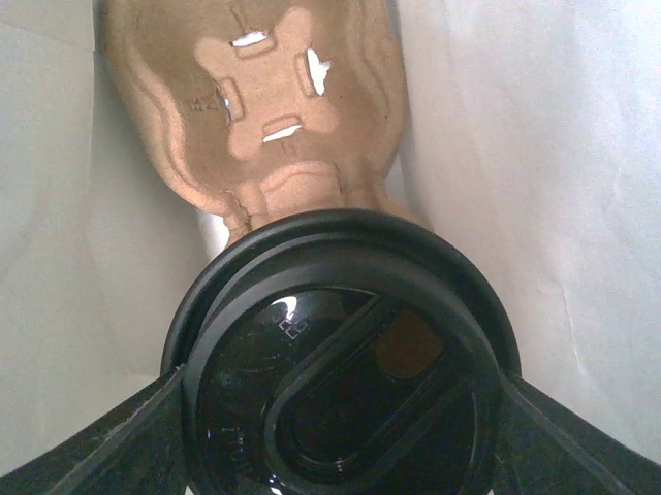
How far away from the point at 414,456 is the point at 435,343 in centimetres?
2.5

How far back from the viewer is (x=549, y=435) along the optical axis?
0.065 meters

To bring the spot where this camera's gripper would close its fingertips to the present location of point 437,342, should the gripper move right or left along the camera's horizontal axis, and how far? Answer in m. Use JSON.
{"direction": "right", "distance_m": 0.021}

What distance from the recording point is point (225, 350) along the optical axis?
0.288 ft

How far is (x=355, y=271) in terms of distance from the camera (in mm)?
85

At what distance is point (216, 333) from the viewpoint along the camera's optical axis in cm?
8.6

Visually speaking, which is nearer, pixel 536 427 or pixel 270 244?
pixel 536 427

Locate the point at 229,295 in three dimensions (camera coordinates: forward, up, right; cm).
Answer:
(9.2, -1.1, -2.2)

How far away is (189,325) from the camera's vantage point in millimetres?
103

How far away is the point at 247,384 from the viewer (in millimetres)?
88

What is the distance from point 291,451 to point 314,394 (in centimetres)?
1.3

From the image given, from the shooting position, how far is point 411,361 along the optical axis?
0.088 metres

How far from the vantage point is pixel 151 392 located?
0.080 meters

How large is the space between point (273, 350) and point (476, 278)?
0.054m

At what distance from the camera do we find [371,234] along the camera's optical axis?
0.332ft

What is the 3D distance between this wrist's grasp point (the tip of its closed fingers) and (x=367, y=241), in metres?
0.036

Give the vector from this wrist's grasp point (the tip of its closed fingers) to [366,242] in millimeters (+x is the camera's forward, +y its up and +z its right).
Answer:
(3, 35, 7)

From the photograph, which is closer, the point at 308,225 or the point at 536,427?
the point at 536,427

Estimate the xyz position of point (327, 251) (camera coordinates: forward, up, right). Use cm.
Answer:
(9.2, -0.1, 0.0)

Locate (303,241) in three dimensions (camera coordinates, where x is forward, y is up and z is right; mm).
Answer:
(99, 2, -6)

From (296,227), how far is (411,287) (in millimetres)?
33

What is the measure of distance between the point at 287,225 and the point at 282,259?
0.037ft

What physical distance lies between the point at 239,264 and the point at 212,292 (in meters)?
0.010
